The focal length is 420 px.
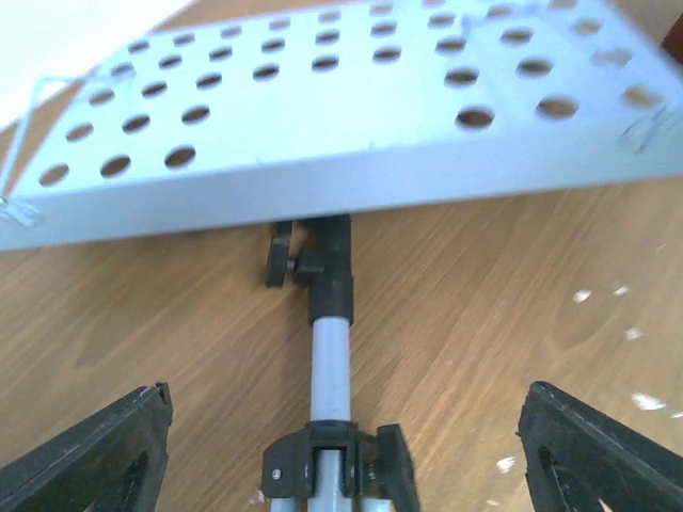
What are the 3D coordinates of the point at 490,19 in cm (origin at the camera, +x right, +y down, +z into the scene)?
(10.7, -17.2, 29.5)

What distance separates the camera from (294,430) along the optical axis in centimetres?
21.9

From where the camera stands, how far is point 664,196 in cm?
26.7

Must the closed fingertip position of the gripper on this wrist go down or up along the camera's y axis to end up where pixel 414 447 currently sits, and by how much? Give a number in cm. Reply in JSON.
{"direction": "down", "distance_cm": 6.0}

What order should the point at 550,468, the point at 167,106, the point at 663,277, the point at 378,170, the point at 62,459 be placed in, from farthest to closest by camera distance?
the point at 167,106
the point at 663,277
the point at 378,170
the point at 550,468
the point at 62,459

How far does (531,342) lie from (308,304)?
0.409 feet

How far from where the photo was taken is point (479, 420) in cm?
21.4

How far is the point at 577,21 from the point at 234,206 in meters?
0.26

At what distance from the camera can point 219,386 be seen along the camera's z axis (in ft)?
0.76

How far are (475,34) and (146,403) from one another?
0.992 ft

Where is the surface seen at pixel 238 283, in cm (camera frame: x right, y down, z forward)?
(-6.3, 1.4, 26.2)

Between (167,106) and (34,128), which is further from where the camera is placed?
(34,128)

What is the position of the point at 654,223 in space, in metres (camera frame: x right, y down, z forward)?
(0.197, -0.023, 0.259)

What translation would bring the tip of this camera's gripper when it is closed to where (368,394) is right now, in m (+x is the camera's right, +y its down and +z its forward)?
(0.015, 0.038, 0.129)

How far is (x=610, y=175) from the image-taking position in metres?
0.19

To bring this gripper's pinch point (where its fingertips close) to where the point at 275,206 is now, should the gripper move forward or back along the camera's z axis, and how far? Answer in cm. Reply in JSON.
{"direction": "forward", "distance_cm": 11.2}

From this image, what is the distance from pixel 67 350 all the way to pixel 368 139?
0.22 metres

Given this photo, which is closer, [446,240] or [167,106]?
[446,240]

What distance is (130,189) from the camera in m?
0.21

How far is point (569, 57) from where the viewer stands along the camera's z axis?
248 millimetres

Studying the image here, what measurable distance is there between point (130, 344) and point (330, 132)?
0.17 meters

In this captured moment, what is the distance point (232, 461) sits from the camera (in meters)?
0.21

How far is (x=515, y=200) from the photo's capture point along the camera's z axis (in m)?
0.28

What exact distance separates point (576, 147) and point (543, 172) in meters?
0.02

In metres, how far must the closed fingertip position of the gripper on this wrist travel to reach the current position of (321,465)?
0.09

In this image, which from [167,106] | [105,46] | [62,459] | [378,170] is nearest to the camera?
[62,459]

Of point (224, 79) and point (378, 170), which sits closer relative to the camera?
point (378, 170)
